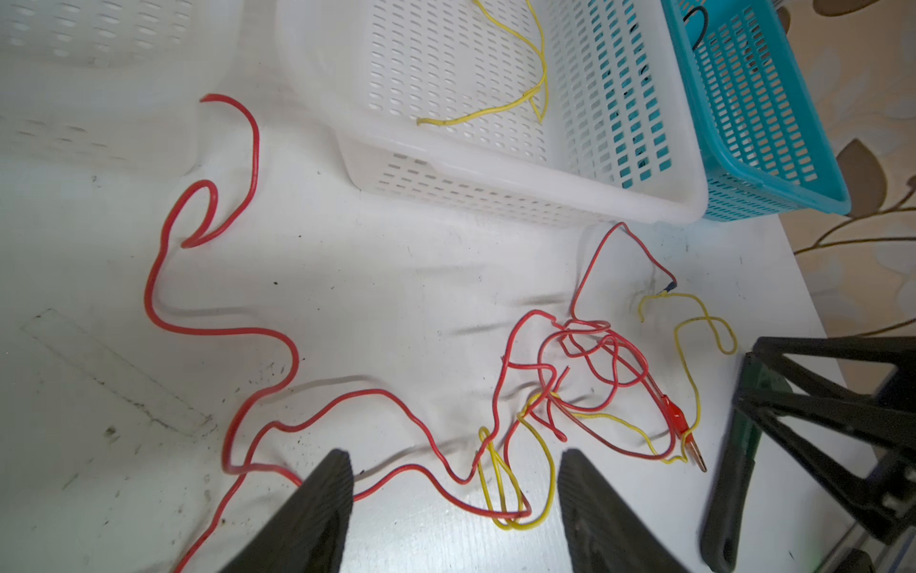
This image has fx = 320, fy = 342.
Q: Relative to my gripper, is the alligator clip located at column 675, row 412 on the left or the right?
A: Easy: right.
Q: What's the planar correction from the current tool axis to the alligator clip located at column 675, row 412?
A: It's 20.8cm right and 14.5cm down in the gripper's frame.
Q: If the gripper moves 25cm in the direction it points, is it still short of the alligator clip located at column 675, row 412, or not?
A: Nope
